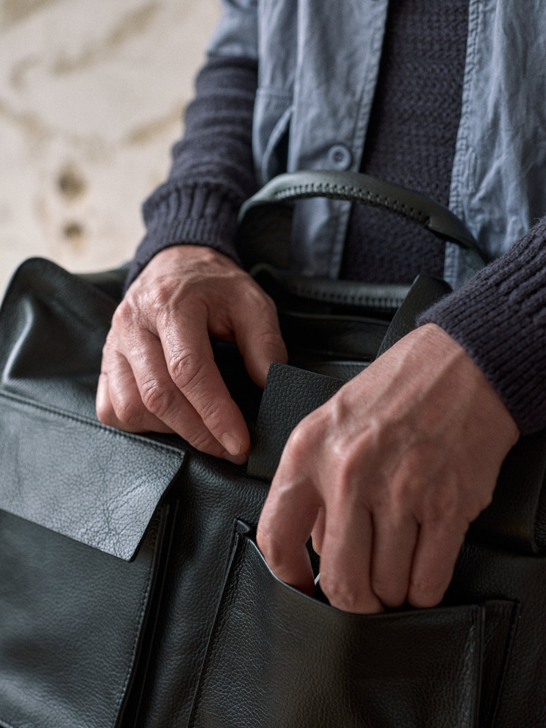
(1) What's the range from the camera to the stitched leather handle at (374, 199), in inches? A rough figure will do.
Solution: Around 22 in
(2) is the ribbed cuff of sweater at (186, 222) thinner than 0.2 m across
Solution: Yep
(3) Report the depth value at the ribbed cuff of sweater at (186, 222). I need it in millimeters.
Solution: Around 676 mm
